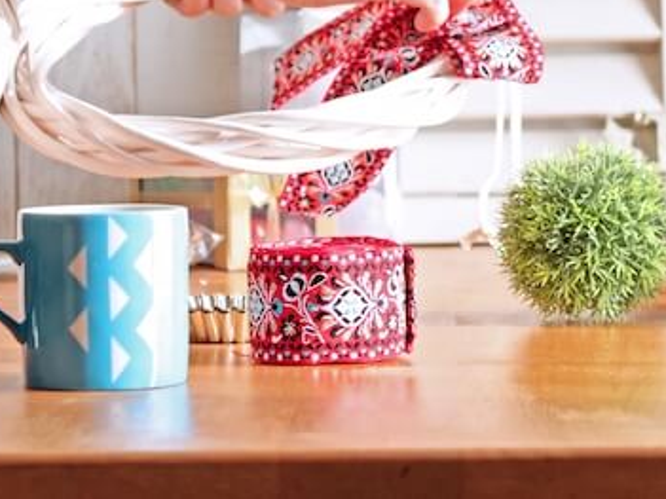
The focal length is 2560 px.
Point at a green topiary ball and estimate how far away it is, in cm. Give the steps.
Pixel: (589, 234)
Edges: (511, 283), (665, 184)
Size in the image = sqrt((665 - 511)^2 + (283 - 184)^2) = 183 px
Real size ≈ 10.9 cm
Distance = focal length * real size / size in the image = 2560 * 10.9 / 183 = 152.5 cm
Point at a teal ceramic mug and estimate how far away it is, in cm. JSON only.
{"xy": [97, 295], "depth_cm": 131.3}
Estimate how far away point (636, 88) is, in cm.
225.0
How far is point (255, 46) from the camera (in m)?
2.19
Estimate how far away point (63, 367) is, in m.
1.31
